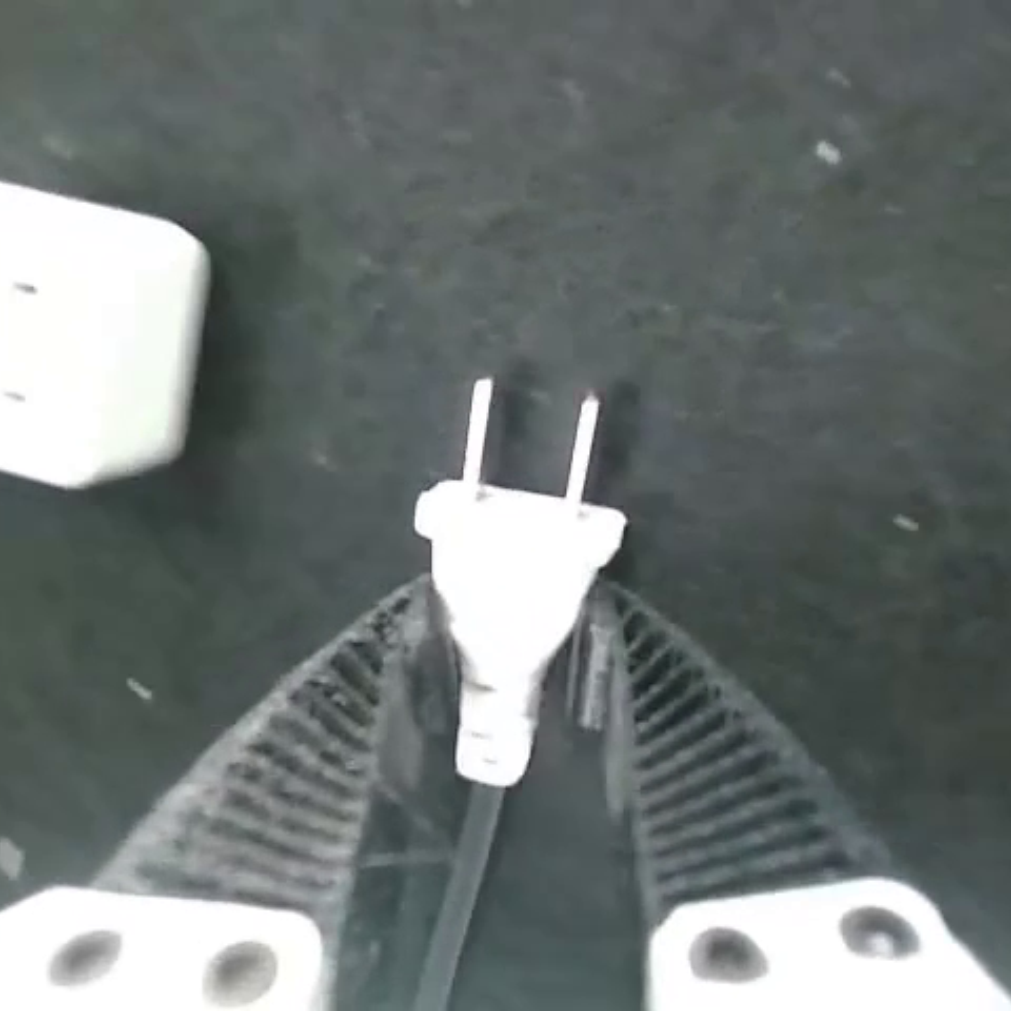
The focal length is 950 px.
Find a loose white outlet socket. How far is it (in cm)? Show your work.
Location: (36, 325)
Edge pixels: (16, 475), (60, 196)
Span in pixels = sqrt((60 - 16)**2 + (475 - 196)**2) = 282 px
Real span ~ 3.0 cm
Depth = focal length * real span / span in pixels = 950 * 3.0 / 282 = 10.1 cm
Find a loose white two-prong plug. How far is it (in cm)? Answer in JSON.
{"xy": [514, 552], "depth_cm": 11.1}
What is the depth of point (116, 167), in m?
0.12
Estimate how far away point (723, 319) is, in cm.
11.2
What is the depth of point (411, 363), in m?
0.12
